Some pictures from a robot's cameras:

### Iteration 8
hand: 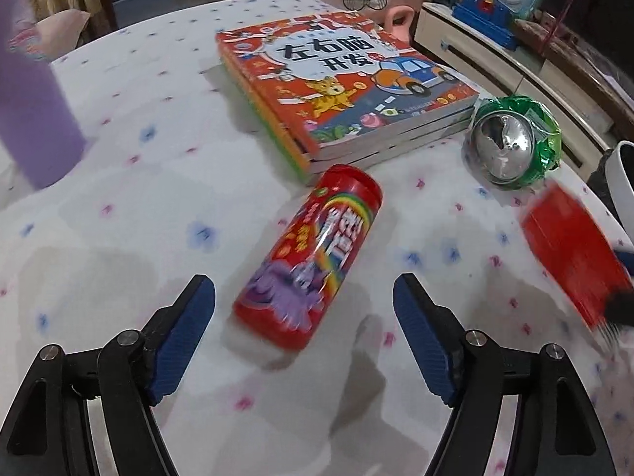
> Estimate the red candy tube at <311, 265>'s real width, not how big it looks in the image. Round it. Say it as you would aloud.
Three centimetres

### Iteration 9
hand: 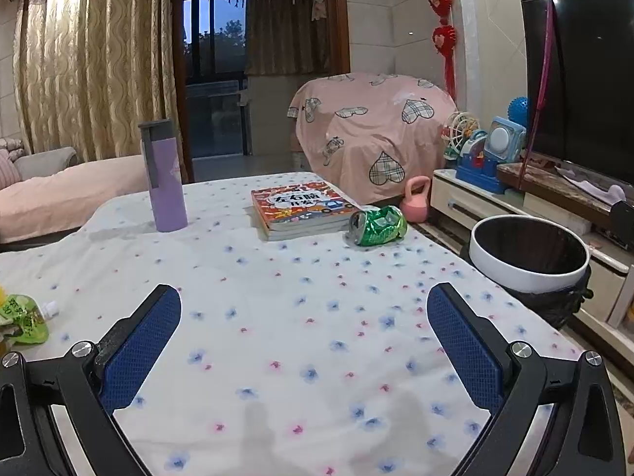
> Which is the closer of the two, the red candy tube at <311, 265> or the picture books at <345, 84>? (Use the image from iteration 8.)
The red candy tube
